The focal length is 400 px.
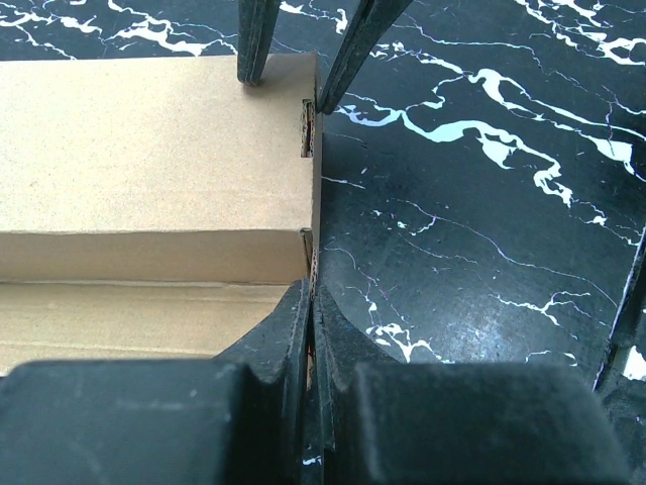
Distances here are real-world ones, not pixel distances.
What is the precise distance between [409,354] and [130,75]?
17.4 cm

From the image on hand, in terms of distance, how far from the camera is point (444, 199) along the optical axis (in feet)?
0.659

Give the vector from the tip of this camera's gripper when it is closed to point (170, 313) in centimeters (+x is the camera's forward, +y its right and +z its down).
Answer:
(2.2, -6.1, 1.1)

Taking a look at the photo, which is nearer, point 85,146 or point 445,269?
point 85,146

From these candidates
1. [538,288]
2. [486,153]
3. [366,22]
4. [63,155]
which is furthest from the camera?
[486,153]

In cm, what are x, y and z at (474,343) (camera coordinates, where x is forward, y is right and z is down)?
(17.2, 7.0, 4.3)

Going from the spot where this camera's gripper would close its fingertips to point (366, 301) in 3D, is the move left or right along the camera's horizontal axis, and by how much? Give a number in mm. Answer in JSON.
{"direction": "right", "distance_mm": 25}

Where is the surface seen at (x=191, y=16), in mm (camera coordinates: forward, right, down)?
(264, -84, -154)

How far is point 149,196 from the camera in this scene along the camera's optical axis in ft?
0.482

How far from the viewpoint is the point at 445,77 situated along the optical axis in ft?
0.763

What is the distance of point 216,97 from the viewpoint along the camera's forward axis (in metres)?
0.166

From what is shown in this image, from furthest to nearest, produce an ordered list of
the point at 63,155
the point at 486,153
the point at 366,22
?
the point at 486,153, the point at 63,155, the point at 366,22

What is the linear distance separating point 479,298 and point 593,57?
0.173m

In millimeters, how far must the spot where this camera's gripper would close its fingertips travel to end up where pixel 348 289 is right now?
39

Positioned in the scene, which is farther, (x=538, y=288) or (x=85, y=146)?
(x=538, y=288)

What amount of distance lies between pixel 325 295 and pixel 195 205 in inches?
2.30

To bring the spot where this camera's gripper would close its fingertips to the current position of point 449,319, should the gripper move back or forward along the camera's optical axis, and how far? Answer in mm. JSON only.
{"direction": "forward", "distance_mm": 28}

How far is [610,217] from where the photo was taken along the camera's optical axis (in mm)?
193

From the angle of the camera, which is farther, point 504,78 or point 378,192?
point 504,78

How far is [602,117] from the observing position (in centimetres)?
21.6

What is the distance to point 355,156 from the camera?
21.4 centimetres

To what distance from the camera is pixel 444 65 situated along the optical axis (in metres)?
0.236

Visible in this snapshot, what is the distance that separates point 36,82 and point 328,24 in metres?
0.170

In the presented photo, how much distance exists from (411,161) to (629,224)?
11.0 centimetres

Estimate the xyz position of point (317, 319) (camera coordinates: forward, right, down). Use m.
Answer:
(0.106, 0.000, 0.020)

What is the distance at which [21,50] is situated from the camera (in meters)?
0.259

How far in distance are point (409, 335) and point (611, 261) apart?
0.340 feet
